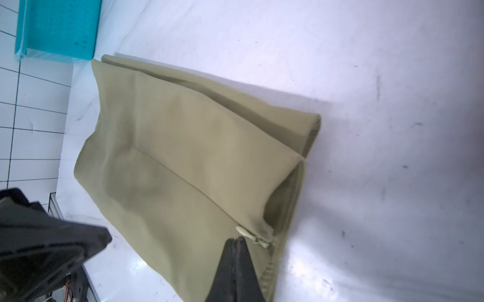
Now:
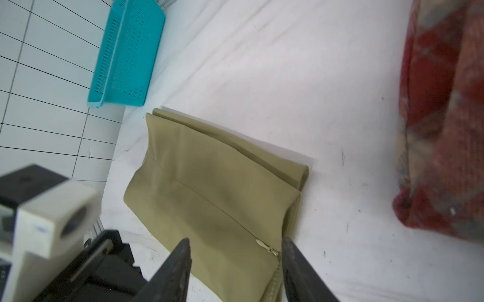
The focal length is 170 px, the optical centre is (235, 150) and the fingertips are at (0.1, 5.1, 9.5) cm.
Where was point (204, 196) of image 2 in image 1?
[168, 165]
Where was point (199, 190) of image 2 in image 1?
[162, 157]
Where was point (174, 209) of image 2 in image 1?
[131, 185]
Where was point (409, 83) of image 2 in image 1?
out of view
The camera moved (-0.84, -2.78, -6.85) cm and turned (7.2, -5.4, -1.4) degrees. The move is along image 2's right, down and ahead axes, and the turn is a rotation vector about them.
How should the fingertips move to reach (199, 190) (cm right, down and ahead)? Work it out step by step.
Match in image 1: (162, 157)
Lens distortion: small
With the camera's turn undone = (162, 157) rotated by (-7.2, 5.4, 1.4) degrees = (179, 176)
Parallax in x = 179 - 199 = -20 px
Pixels from centre = 179 - 235 = -56 px
Depth = (focal length * move right - pixels from centre * move ahead) / parallax = (170 * (-0.84) - (-56) * (-6.85)) / (-20) = (-142.8 - 383.6) / (-20) = -526.4 / (-20) = 26.3 cm
Right of the camera ~ -5.6 cm
Down from the camera ~ 5.8 cm
From the fingertips = (right, down, depth) - fingertips = (-5.6, 5.8, 26.3) - (0.1, 5.1, 9.5) = (-5.7, 0.7, 16.8) cm
Between the fingers? no
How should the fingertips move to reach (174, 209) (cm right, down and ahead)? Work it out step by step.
Match in image 1: (131, 185)
Lens distortion: small
With the camera's turn undone = (131, 185) rotated by (-7.2, 5.4, 1.4) degrees = (148, 203)
Parallax in x = 148 - 174 = -26 px
Pixels from centre = 148 - 235 = -87 px
Depth = (focal length * move right - pixels from centre * move ahead) / parallax = (170 * (-0.84) - (-87) * (-6.85)) / (-26) = (-142.8 - 595.95) / (-26) = -738.75 / (-26) = 28.4 cm
Right of the camera ~ -10.2 cm
Down from the camera ~ 9.1 cm
From the fingertips = (right, down, depth) - fingertips = (-10.2, 9.1, 28.4) - (0.1, 5.1, 9.5) = (-10.3, 4.0, 18.9) cm
Between the fingers? no
